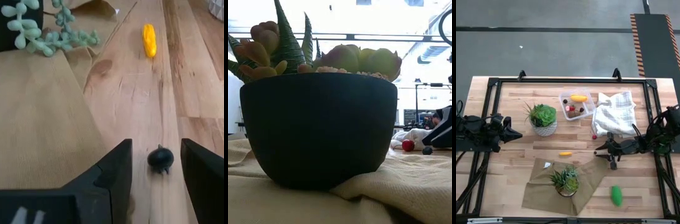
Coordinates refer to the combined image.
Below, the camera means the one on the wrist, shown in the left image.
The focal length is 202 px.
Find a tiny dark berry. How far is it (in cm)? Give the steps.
Location: (160, 158)
Endpoints: (155, 172), (165, 148)
Span in the image = sqrt((165 - 155)**2 + (172 - 148)**2) = 26 px
Actual span ~ 1.5 cm
Depth = focal length * actual span / span in the image = 202 * 1.5 / 26 = 11.7 cm
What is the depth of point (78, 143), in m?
0.127
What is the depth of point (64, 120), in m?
0.138
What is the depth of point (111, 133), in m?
0.137
